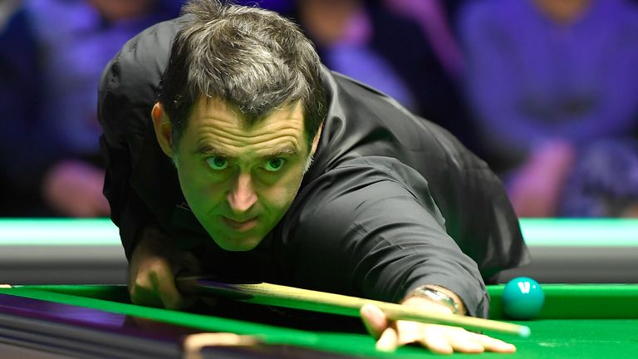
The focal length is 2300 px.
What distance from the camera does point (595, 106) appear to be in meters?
13.7

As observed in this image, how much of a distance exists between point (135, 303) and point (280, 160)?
914mm

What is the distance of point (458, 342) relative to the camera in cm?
360

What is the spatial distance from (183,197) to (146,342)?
6.55 ft

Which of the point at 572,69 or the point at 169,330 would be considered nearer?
the point at 169,330

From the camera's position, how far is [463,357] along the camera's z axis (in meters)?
3.47

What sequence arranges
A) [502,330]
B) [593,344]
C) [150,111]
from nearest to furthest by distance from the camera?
1. [502,330]
2. [593,344]
3. [150,111]

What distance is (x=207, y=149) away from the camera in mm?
4531

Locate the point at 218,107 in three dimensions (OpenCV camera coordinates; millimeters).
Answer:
(-198, -142, 4555)

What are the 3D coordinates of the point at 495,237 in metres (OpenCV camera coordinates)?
(0.52, 0.17, 6.71)

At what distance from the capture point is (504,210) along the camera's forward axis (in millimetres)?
6836

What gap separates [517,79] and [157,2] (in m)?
2.30

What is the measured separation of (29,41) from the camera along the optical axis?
1298 centimetres

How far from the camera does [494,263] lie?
6.65 m

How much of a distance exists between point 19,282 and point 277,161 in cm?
463

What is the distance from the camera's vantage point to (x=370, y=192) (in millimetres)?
4773

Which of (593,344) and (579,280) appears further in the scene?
(579,280)

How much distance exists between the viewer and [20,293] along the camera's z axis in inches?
192

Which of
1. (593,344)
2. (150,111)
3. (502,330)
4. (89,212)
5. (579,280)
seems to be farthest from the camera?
(89,212)

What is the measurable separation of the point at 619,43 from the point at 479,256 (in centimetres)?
748

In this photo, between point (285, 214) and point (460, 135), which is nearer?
point (285, 214)

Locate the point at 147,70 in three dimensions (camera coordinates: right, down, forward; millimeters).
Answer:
(-422, -269, 5656)

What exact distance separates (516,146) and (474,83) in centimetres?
44
